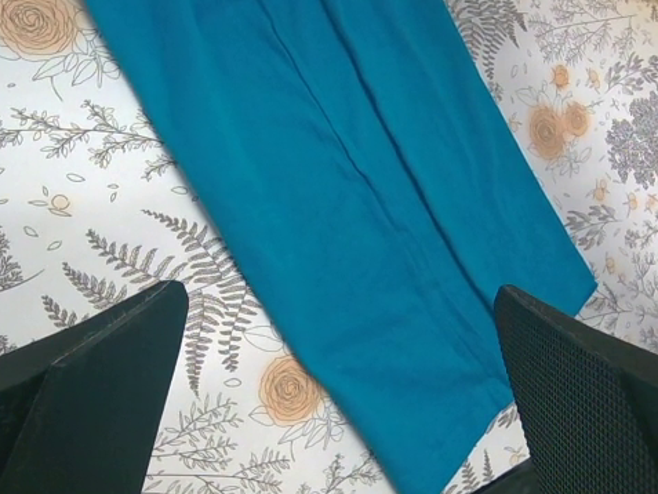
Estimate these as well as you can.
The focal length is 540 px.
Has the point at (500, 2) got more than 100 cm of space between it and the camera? no
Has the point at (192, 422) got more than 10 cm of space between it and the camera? yes
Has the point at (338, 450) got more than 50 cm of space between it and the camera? no
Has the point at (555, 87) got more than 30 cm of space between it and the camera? yes
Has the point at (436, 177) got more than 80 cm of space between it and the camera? no
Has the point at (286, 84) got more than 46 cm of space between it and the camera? no
